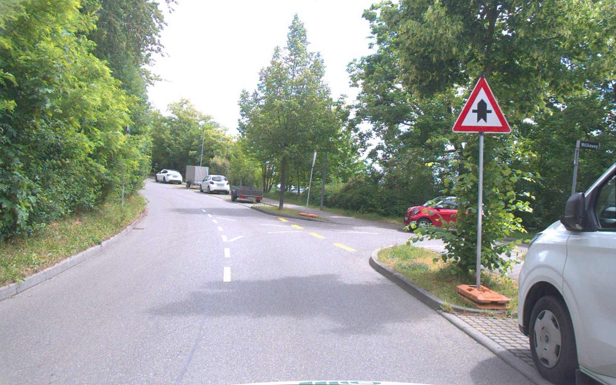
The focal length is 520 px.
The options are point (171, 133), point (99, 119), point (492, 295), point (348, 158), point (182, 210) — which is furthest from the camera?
point (171, 133)

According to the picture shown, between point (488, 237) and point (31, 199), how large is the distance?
732 cm

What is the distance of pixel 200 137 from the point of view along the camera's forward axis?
6228cm

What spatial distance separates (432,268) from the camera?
9.76 m

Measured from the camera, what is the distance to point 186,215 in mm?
22909

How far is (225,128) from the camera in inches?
2437

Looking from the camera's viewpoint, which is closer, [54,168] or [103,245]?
[54,168]

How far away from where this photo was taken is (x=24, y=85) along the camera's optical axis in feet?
23.0

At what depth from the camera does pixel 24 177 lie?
7.79 meters

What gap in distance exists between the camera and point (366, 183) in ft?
86.8

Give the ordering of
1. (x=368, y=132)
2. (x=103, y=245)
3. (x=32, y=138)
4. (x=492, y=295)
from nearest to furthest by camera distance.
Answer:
(x=492, y=295) → (x=32, y=138) → (x=103, y=245) → (x=368, y=132)

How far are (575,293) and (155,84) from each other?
37561 mm

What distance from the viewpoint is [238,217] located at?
75.0 ft

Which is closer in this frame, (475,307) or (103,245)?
(475,307)

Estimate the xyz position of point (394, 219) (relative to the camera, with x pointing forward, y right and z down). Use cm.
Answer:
(2485, 393, 136)

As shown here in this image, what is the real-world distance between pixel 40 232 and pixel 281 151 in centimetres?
1879

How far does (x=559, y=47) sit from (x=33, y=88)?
7.77 m

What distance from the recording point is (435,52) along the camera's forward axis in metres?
8.33

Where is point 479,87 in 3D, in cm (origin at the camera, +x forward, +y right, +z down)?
(875, 280, -164)

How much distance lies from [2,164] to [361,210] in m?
20.0

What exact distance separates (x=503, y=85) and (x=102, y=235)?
9.21 m

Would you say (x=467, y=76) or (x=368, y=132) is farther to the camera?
(x=368, y=132)

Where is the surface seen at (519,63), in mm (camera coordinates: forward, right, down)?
(9082, 3629, -2104)
